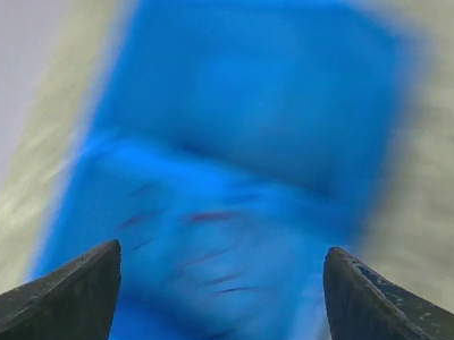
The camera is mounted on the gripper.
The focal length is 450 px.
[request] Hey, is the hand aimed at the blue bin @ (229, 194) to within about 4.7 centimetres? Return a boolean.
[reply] false
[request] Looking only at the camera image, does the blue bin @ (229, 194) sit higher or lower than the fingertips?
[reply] Higher.
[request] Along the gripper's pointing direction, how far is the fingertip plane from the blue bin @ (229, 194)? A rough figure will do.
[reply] About 12 centimetres.
